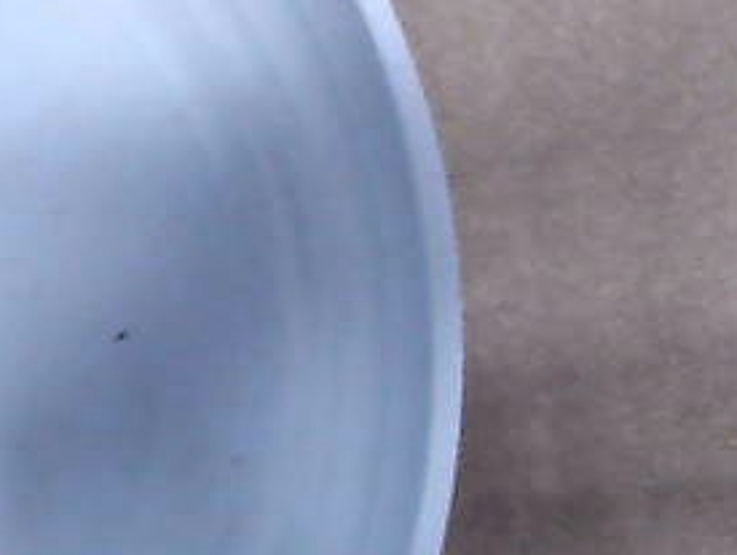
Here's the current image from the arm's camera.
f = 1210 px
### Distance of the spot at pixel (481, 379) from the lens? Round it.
30 centimetres

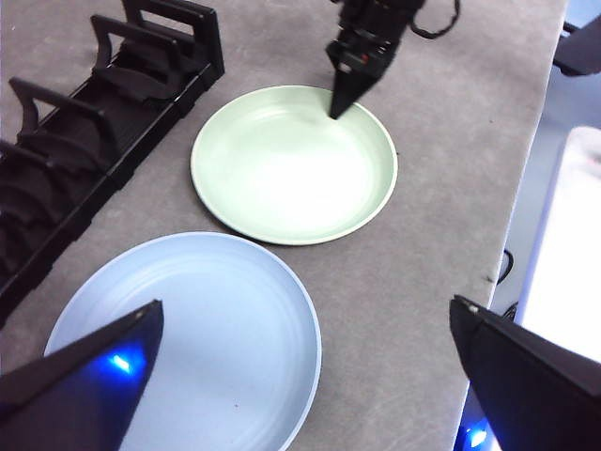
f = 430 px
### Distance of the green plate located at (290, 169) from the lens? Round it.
44 centimetres

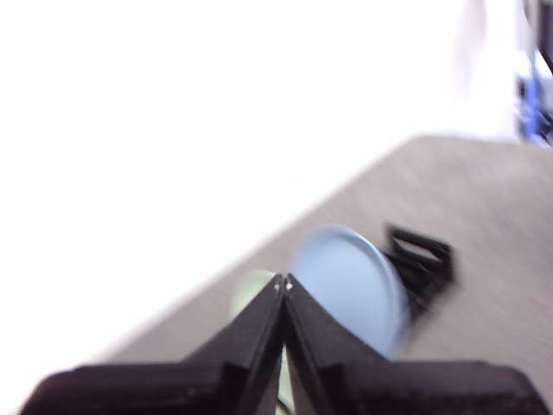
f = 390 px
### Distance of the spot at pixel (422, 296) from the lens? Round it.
60 centimetres

